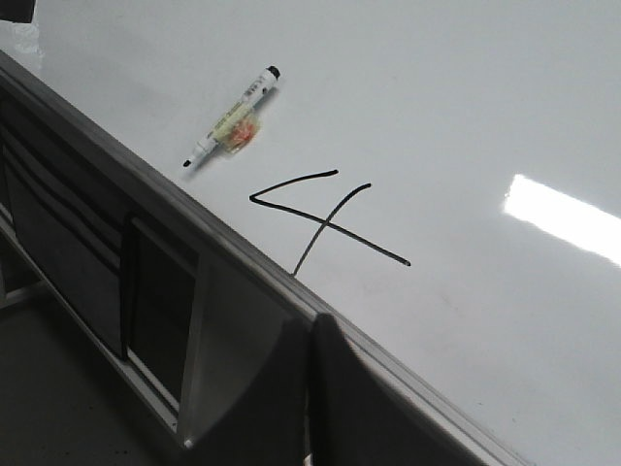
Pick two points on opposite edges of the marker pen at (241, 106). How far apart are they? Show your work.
Physical size ≈ 13.3 cm
Opposite edges: (186, 166), (276, 70)
Apparent size = sqrt((276 - 186)^2 + (166 - 70)^2) = 132 px
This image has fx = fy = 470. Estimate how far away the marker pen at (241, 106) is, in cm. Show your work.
Depth = focal length * physical size / apparent size = 470 * 13.3 / 132 = 47.4 cm
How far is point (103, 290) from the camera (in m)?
0.736
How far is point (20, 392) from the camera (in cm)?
118.2
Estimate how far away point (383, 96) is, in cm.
44.7
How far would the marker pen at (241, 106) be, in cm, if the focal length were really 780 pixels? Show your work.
Depth = focal length * physical size / apparent size = 780 * 13.3 / 132 = 78.6 cm
